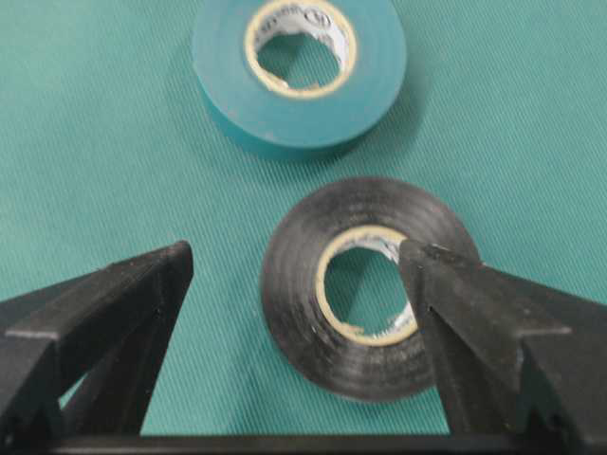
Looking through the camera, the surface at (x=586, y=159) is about 22.5 cm away.
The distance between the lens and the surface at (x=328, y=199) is 19.1 cm.
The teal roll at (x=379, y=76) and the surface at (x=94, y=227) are 10.6 cm apart.
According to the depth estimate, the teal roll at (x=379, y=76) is 20.3 cm from the camera.
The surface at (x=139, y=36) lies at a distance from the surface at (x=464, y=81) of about 11.8 cm.
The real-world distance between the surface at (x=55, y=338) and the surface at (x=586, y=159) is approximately 20.0 cm.
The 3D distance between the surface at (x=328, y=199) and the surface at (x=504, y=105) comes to 8.3 cm.
